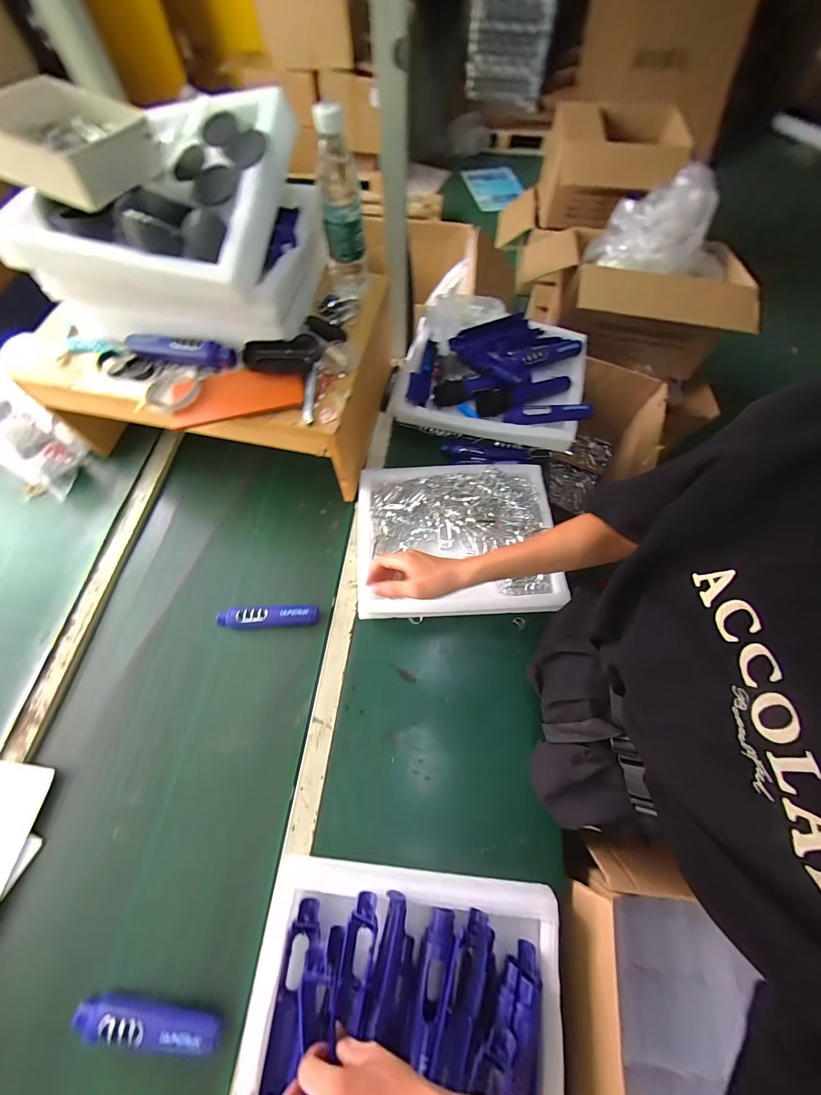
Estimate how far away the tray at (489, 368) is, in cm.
77.6
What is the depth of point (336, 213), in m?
0.53
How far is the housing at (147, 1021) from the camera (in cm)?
43.0
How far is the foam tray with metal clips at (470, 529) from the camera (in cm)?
67.1
